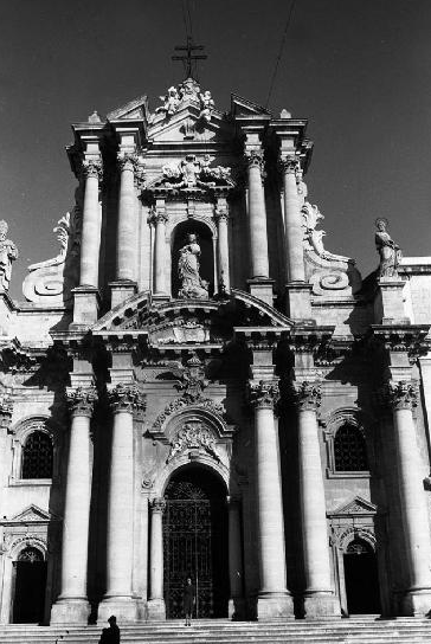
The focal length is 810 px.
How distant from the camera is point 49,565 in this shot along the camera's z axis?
21.7 m

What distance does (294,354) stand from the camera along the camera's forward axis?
22662 millimetres

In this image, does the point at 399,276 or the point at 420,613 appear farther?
the point at 399,276

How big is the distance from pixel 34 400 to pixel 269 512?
7.53 m

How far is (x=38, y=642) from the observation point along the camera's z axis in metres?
18.2

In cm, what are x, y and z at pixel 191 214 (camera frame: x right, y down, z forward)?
(-78, -343, 2594)

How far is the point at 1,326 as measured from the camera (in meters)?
23.4

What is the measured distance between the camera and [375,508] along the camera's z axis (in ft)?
72.3

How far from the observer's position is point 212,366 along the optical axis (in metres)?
23.5

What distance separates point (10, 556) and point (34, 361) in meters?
5.45

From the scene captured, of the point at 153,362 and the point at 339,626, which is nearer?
the point at 339,626

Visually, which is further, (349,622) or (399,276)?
(399,276)

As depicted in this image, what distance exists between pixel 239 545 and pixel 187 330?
6.23 meters

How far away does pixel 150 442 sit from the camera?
22935mm

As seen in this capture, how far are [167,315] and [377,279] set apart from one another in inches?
245

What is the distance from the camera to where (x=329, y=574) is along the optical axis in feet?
68.7

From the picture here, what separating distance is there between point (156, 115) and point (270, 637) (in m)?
17.1

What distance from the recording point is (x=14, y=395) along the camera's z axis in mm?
23424

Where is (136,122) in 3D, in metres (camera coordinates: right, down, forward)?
(-2.51, -6.35, 25.78)

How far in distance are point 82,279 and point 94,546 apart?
7.69 m

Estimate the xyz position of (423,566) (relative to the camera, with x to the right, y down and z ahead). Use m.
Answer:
(5.31, 6.24, 20.64)
